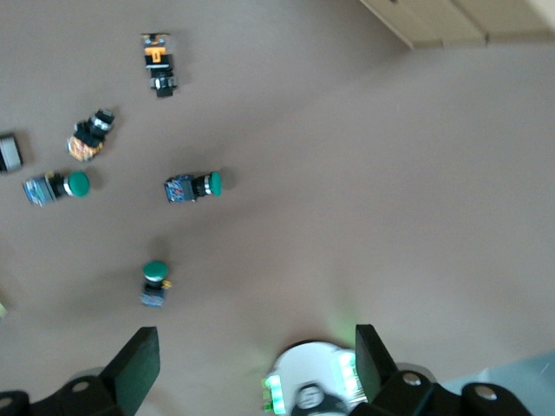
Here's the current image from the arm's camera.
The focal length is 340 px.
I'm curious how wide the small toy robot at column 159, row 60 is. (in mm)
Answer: 35 millimeters
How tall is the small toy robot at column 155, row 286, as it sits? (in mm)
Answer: 33 millimeters
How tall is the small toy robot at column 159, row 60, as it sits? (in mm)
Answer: 33 millimeters
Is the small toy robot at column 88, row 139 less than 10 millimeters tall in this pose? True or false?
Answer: false
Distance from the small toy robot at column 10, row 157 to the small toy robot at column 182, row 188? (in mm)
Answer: 239 millimeters
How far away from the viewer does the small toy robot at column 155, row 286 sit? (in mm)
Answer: 572 millimeters
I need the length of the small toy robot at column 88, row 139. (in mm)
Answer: 79 millimeters
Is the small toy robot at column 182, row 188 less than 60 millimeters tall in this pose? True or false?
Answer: true
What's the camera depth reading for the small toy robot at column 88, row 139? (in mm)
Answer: 460 millimeters
